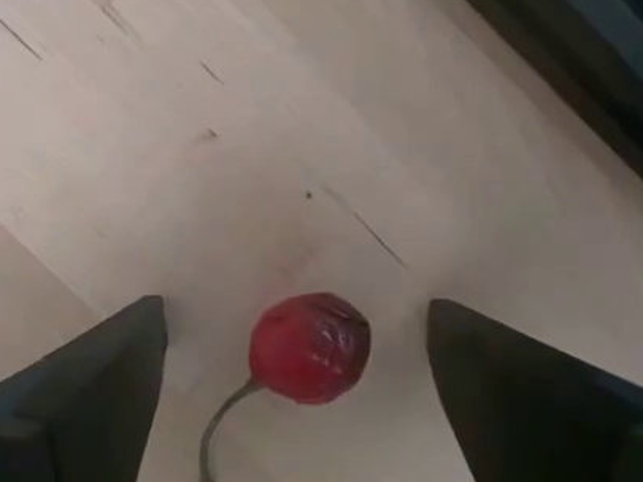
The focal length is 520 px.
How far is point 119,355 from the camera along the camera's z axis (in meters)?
0.08

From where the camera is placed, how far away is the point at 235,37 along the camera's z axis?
10.2 cm

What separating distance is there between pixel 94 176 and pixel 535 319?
0.10 metres

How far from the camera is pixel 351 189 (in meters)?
0.11

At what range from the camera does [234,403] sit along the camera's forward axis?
0.11 m

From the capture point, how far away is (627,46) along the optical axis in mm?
101

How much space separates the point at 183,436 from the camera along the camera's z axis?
10.7 cm

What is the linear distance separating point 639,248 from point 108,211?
0.11 m

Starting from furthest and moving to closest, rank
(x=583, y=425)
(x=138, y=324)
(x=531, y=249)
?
(x=531, y=249), (x=138, y=324), (x=583, y=425)

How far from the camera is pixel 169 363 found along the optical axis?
10.5 cm

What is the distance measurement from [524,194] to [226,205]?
0.06m

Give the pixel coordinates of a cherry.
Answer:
[308,348]

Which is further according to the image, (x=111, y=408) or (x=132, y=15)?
(x=132, y=15)

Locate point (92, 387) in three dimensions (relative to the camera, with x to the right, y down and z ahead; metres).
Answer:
(-0.033, 0.021, 0.070)

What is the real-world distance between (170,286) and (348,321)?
0.122 ft

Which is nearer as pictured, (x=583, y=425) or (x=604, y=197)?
(x=583, y=425)

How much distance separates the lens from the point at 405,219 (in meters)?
0.11

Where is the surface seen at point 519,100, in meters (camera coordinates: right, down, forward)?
(0.040, -0.029, 0.112)
